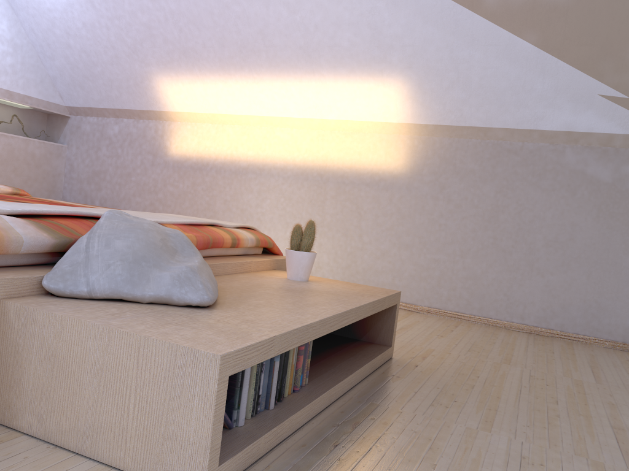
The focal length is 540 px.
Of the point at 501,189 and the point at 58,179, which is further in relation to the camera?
the point at 58,179

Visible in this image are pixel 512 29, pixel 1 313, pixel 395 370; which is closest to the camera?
pixel 1 313

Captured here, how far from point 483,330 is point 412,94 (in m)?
1.61

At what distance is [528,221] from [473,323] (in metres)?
0.76

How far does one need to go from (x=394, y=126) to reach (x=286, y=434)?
2.82 metres

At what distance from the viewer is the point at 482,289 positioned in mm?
3671

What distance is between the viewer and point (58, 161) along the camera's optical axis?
16.7ft

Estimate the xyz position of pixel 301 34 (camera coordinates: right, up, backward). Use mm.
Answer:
(-84, 1348, -3640)

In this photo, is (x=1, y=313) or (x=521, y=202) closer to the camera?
(x=1, y=313)

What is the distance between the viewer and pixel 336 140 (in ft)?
13.4

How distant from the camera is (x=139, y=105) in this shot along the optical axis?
4698 millimetres

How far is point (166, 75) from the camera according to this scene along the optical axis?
4346 millimetres

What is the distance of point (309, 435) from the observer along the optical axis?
1.51 meters

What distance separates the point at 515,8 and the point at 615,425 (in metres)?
2.24

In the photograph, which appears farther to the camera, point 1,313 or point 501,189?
point 501,189

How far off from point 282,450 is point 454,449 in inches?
19.5

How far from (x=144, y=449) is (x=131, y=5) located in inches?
145

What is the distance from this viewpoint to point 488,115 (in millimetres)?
3541

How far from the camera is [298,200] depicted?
4209mm

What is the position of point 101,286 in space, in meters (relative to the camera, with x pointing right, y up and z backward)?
(-0.57, -0.14, -1.46)

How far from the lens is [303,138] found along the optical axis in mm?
4199

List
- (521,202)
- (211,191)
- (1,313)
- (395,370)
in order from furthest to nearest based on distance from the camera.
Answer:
(211,191), (521,202), (395,370), (1,313)

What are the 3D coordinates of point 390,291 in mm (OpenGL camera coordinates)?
(339, -248, -2433)
